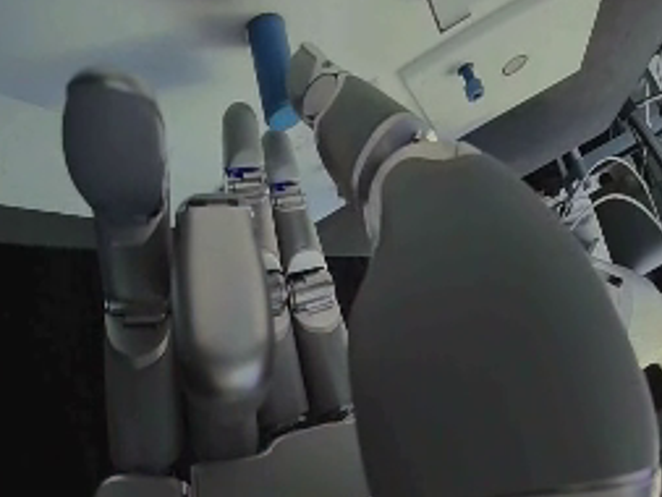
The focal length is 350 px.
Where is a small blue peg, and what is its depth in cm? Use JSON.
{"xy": [270, 71], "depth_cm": 12.9}
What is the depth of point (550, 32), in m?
0.238
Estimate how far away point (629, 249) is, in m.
1.280
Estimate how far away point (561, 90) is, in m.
0.365
